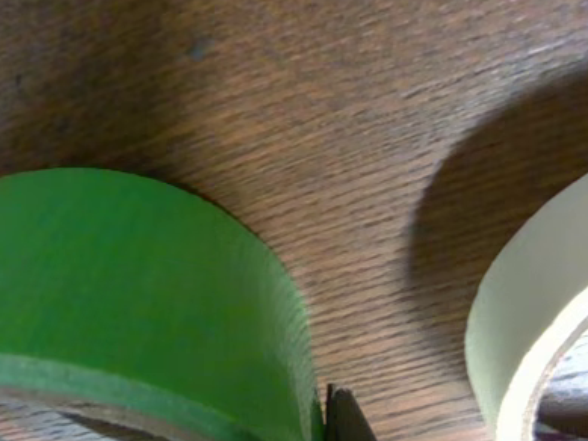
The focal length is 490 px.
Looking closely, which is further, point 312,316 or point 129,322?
point 312,316

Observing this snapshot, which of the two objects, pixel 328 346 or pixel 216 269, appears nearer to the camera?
pixel 216 269

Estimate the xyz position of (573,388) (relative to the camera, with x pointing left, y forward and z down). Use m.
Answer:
(-0.068, 0.116, 0.041)

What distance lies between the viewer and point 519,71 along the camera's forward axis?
8.5 cm

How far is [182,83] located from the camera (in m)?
0.088

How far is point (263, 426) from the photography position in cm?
6.3

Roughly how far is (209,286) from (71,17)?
0.052 metres

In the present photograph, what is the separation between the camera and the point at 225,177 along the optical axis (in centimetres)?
9.6

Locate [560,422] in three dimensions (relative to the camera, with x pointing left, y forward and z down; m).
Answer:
(-0.068, 0.121, 0.052)

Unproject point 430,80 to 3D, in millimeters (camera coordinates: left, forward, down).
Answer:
(-24, 86, -25)

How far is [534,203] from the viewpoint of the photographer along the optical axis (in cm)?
9.5

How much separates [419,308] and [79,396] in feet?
0.244

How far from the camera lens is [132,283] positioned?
0.224 ft

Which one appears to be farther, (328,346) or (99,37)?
(328,346)

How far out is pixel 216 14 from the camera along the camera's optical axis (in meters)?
0.083

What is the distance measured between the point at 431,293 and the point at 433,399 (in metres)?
0.032

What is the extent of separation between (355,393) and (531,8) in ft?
0.298

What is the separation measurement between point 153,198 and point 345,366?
0.201 ft

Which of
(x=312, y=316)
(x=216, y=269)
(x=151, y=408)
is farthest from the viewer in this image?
(x=312, y=316)

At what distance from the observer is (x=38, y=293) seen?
0.202 ft

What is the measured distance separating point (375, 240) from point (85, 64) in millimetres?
64

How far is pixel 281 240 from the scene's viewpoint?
10.2 centimetres

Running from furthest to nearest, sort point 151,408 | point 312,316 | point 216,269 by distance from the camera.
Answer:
1. point 312,316
2. point 216,269
3. point 151,408
